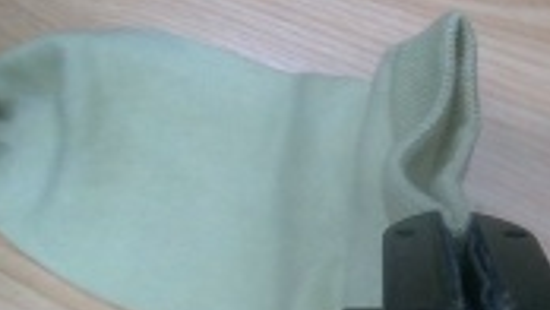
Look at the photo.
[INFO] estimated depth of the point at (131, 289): 19.0 centimetres.
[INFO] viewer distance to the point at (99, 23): 23.6 centimetres.
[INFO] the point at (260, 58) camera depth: 21.7 centimetres.
